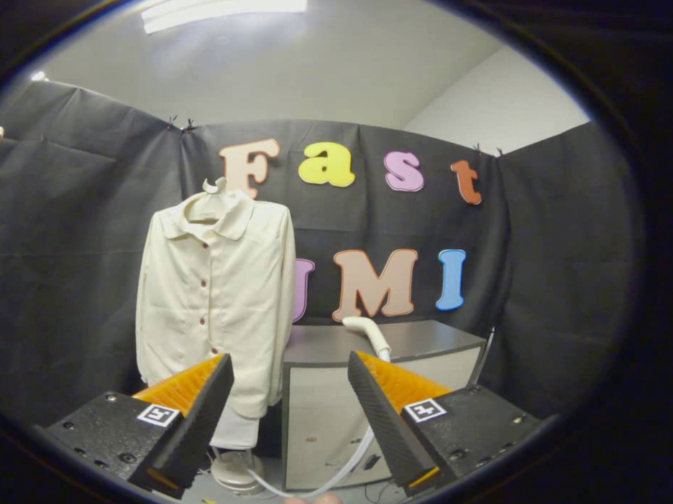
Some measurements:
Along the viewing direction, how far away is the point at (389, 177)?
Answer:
Roughly 97.6 centimetres.
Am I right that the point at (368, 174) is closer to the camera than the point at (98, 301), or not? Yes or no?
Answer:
No.
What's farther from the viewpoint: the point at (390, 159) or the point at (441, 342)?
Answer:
The point at (390, 159).
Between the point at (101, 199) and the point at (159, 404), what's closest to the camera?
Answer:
The point at (159, 404).
